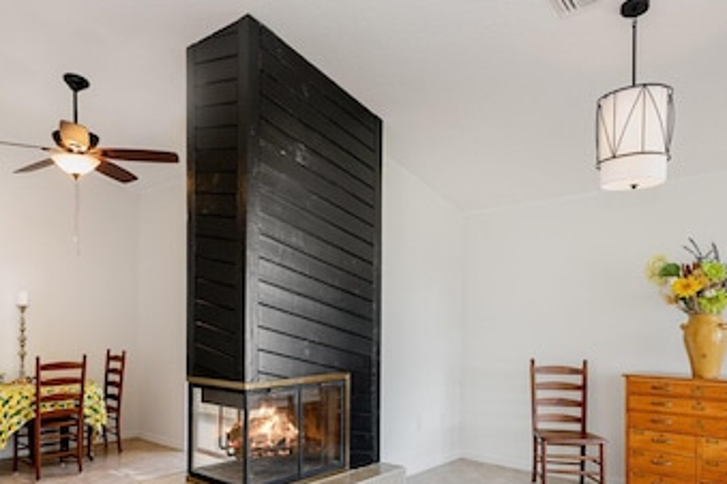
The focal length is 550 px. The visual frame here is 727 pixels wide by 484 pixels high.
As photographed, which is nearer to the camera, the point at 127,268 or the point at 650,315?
the point at 650,315

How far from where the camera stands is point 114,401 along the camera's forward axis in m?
5.49

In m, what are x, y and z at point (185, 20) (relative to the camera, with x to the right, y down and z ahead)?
(-1.06, -1.26, 3.31)

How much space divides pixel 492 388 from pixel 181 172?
12.6 ft

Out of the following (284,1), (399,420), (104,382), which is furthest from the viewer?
(104,382)

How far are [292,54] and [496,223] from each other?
2.93m

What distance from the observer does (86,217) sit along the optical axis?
578cm

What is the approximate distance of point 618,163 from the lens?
2.81 metres

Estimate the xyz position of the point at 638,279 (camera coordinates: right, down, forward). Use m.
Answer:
(2.20, 0.36, 4.88)

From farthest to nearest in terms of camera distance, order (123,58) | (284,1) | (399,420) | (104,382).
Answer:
(104,382)
(399,420)
(123,58)
(284,1)

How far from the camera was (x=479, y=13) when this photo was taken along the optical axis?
3.13 metres

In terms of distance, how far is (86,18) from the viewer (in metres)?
3.33

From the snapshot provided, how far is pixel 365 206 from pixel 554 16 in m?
1.64

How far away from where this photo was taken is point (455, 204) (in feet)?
18.8

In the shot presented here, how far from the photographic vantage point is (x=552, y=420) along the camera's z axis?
4843 mm

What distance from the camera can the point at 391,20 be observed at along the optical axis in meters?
3.23

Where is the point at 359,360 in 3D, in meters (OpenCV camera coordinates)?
(-0.05, 0.88, 3.93)

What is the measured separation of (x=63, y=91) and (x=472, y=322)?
4229 mm

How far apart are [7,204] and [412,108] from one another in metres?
4.00

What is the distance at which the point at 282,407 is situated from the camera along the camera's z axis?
3.19 meters

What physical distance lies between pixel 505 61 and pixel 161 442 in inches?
189

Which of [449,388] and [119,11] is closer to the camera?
[119,11]
